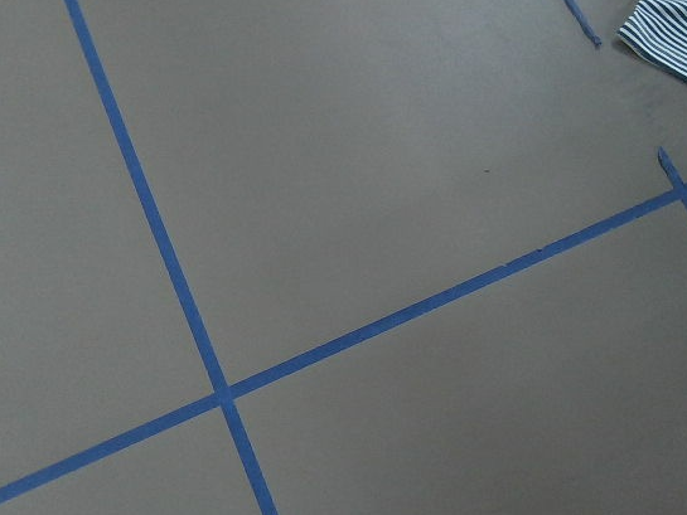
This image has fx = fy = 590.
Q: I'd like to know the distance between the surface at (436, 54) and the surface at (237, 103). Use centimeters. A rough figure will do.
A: 18 cm
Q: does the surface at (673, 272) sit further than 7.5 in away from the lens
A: yes
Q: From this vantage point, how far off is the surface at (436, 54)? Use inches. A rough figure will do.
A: 20 in
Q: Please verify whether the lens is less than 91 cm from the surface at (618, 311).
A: yes
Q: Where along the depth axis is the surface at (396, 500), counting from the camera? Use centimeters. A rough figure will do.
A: 41 cm
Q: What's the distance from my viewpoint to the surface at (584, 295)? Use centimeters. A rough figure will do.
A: 46 cm
